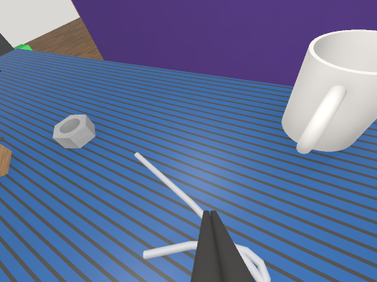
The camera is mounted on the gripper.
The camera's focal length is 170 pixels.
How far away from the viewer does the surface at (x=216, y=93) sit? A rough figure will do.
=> About 9 in.
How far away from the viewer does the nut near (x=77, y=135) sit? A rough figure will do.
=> About 8 in.
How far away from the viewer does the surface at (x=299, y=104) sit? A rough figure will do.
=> About 6 in.
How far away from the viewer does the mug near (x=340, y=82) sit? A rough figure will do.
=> About 4 in.
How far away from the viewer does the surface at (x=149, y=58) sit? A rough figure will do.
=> About 25 in.
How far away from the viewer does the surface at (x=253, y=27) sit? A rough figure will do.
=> About 16 in.
